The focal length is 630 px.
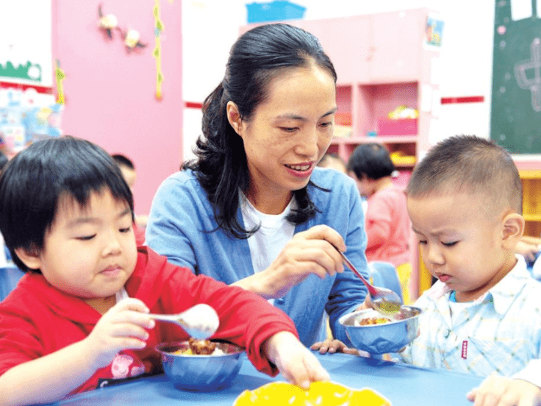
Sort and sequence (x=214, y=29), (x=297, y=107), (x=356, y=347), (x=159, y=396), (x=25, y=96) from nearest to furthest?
(x=159, y=396), (x=356, y=347), (x=297, y=107), (x=25, y=96), (x=214, y=29)

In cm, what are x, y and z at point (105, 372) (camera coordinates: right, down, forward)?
(-29, 30, 110)

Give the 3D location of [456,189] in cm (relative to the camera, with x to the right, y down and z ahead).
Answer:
(39, -3, 133)

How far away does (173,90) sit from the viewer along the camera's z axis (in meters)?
6.55

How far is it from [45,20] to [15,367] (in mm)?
4747

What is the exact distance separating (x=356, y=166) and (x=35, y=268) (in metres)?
3.79

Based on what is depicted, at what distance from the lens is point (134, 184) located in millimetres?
5367

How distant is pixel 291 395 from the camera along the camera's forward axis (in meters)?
0.92

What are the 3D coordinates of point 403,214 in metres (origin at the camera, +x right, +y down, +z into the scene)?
(0.98, 0.08, 4.62)

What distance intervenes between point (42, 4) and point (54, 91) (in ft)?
2.29

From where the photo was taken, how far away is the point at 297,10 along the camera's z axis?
23.3ft

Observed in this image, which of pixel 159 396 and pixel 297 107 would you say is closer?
pixel 159 396

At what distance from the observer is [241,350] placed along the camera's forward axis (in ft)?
3.44

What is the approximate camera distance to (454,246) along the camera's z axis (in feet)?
4.32

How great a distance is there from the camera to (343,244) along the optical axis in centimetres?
126

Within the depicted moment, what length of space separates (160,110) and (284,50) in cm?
508

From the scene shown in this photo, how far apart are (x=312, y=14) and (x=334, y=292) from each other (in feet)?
20.7

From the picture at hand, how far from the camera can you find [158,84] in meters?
6.34

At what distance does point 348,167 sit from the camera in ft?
16.2

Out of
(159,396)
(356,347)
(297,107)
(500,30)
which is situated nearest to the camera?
(159,396)

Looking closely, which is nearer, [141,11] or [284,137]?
[284,137]

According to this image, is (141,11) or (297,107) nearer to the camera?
(297,107)

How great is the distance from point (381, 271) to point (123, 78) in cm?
429
